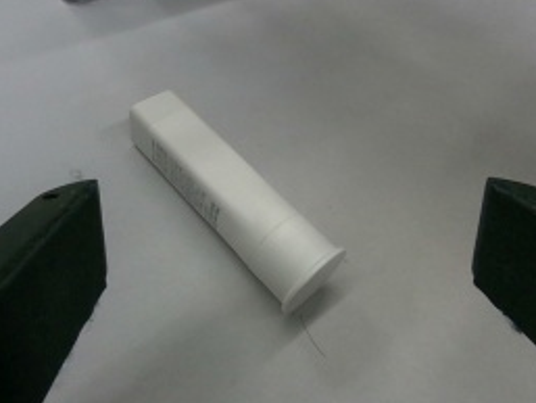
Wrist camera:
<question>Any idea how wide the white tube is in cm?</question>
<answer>2.3 cm</answer>
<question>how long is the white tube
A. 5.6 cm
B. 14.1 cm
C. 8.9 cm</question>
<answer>C</answer>
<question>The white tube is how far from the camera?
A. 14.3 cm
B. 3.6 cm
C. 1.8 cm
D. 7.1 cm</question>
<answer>A</answer>
